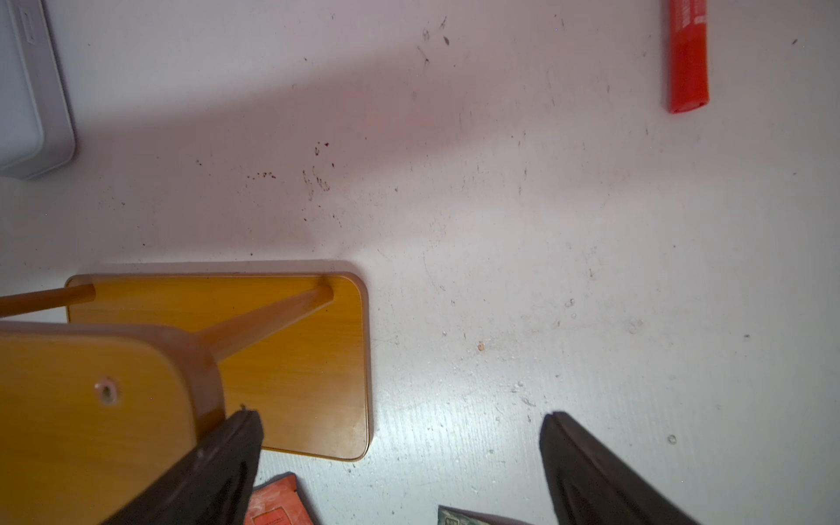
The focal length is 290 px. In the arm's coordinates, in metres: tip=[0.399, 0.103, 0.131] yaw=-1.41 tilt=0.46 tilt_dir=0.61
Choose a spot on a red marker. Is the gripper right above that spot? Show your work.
Red marker: pixel (689, 77)
Where the gripper would land: (442, 328)
Error right in the picture ≈ 0.133 m
Error up in the picture ≈ 0.141 m
Picture right, in the arm's axes = (cos(yaw), sin(yaw)) = (cos(-1.41), sin(-1.41)) = (0.160, -0.987)
Picture up, in the arm's axes = (-sin(yaw), cos(yaw)) = (0.987, 0.160)
Move = error right × picture right + error up × picture up = 0.133 × (0.160, -0.987) + 0.141 × (0.987, 0.160) = (0.160, -0.109) m
Target = tip + move = (0.399, 0.103) + (0.160, -0.109) = (0.559, -0.006) m
Distance to move = √(0.160² + (-0.109)²) = 0.194 m
Lined up (within 0.02 m)? 0.194 ≥ 0.02, so no
